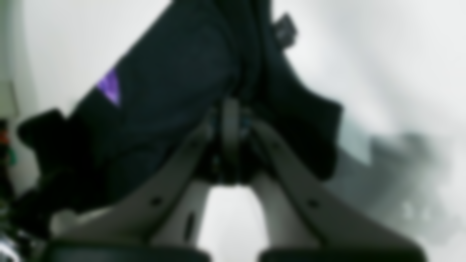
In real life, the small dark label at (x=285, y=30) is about 2.6 centimeters long.
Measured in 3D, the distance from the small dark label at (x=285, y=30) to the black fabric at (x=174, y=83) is 13.0 centimeters.
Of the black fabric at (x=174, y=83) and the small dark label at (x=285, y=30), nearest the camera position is the small dark label.
